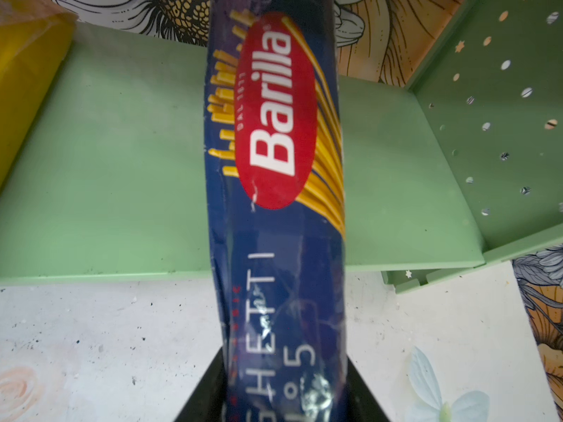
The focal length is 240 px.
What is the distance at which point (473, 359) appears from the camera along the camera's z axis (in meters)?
0.283

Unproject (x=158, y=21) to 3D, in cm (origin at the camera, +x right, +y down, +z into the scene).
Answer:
(-14.1, -20.2, 28.2)

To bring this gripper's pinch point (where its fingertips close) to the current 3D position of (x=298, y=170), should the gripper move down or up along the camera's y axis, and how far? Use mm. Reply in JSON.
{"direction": "up", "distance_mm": 66}

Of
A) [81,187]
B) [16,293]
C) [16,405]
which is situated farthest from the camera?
[16,293]

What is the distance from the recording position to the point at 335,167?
0.257 feet

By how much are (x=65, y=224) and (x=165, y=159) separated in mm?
63

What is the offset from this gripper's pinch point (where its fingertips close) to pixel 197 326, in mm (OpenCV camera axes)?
(-82, 52, 136)

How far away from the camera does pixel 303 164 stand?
74 millimetres

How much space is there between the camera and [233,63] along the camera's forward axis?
3.29 inches

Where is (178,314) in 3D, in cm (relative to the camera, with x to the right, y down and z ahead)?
(-10.2, 9.6, 22.9)

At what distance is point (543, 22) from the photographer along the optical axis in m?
0.170

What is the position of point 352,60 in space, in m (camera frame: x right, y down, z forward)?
(0.082, -0.161, 0.280)

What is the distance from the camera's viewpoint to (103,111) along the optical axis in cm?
16.4

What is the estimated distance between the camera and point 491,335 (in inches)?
12.02

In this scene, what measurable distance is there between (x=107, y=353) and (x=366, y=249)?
0.234 meters

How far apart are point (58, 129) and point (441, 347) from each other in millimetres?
411

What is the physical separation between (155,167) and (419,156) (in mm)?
226

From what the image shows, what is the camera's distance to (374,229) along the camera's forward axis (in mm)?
176

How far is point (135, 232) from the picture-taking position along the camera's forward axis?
133mm

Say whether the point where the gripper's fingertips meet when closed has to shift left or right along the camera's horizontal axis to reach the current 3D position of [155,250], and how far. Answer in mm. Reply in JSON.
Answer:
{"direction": "left", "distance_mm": 69}

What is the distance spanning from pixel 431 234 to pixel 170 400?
0.254 meters

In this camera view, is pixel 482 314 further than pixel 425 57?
Yes

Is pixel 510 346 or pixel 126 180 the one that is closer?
pixel 126 180

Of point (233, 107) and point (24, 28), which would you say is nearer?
point (233, 107)

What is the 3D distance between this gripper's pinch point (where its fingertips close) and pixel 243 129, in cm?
8.1

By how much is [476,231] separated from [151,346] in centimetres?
30.2

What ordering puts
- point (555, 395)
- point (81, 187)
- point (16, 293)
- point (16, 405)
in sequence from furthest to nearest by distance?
point (555, 395) → point (16, 293) → point (16, 405) → point (81, 187)
